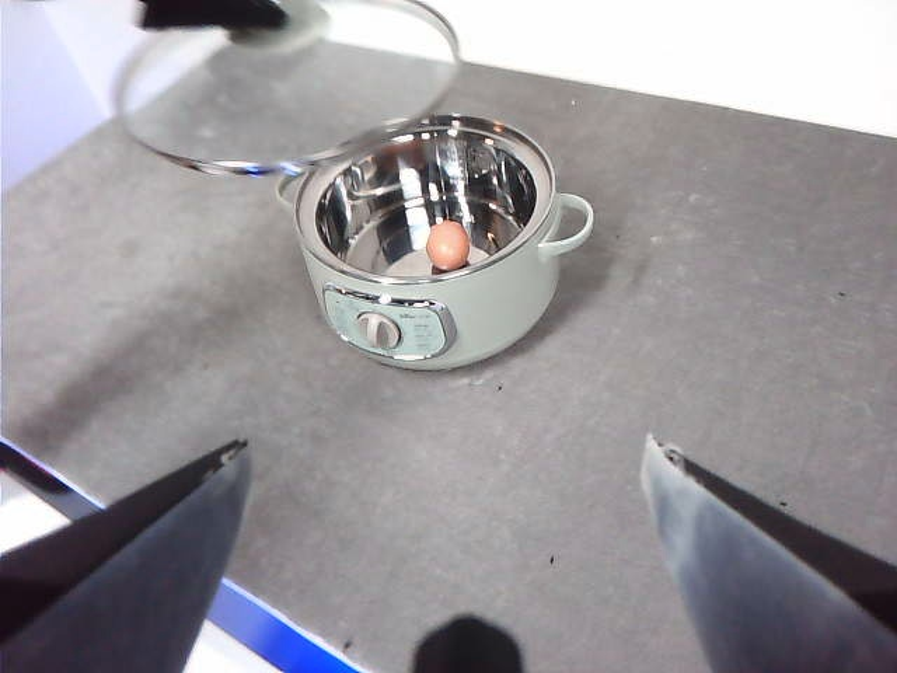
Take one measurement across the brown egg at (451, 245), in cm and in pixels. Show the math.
True size ~ 4.0 cm
Endpoints: (426, 245), (468, 245)
Size in the image = 468 - 426 = 42 px
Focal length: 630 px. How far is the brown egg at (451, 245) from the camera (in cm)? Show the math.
Distance = focal length * true size / size in the image = 630 * 4.0 / 42 = 60.0 cm
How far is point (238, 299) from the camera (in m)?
0.689
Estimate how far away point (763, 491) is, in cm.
49.3
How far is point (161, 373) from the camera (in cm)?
63.4
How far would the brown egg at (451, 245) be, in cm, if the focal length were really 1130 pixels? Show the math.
Distance = focal length * true size / size in the image = 1130 * 4.0 / 42 = 107.6 cm
